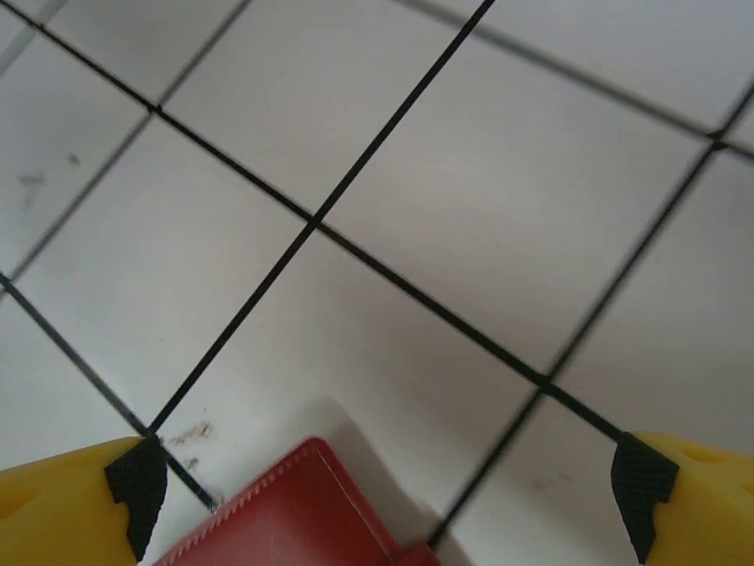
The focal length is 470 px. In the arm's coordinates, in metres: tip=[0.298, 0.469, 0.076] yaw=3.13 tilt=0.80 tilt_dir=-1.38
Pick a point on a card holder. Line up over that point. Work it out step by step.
Card holder: at (295, 513)
Spot straight below the gripper: (424, 452)
Offset right in the picture ≈ -0.042 m
Offset up in the picture ≈ -0.017 m
Picture right, in the arm's axes = (cos(yaw), sin(yaw)) = (cos(3.13), sin(3.13)) = (-1.000, 0.012)
Picture up, in the arm's axes = (-sin(yaw), cos(yaw)) = (-0.012, -1.000)
Move = offset right × picture right + offset up × picture up = -0.042 × (-1.000, 0.012) + (-0.017) × (-0.012, -1.000) = (0.042, 0.016) m
New position = tip + move = (0.298, 0.469) + (0.042, 0.016) = (0.340, 0.485) m
Length of the move = √(0.042² + 0.016²) = 0.045 m
Lined up before the move (within 0.02 m)? 0.045 ≥ 0.02, so no
